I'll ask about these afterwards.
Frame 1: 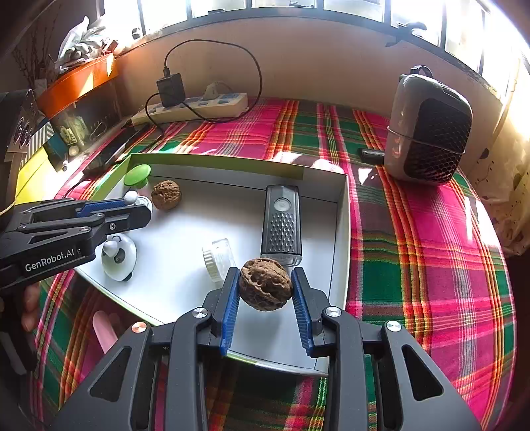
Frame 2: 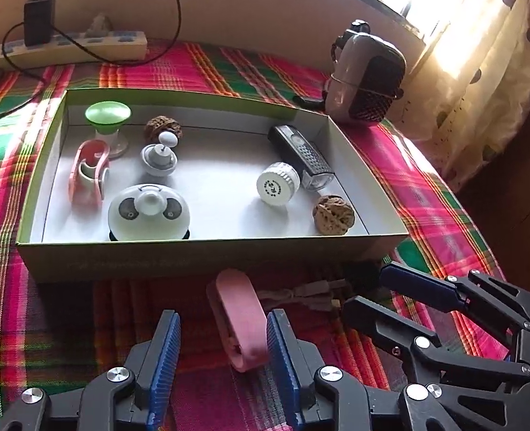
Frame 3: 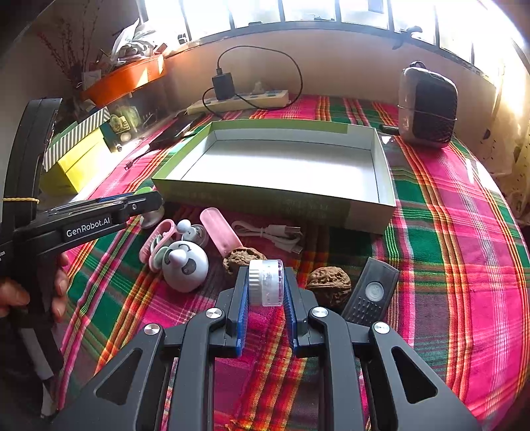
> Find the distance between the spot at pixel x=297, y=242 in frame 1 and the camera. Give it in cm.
Somewhere near 13.3 cm.
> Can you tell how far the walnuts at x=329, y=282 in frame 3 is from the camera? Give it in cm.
Depth: 11.5 cm.
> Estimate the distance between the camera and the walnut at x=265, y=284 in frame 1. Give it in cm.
I'd estimate 10.1 cm.
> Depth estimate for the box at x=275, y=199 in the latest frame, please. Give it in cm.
I'd say 16.5 cm.
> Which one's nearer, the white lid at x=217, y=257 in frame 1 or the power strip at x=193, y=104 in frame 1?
The nearer one is the white lid.
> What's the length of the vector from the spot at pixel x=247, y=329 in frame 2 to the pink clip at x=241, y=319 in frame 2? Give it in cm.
approx 0.5 cm
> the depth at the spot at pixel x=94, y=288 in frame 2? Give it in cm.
12.5 cm, roughly.
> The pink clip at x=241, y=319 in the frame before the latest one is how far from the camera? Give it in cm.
Approximately 12.2 cm.
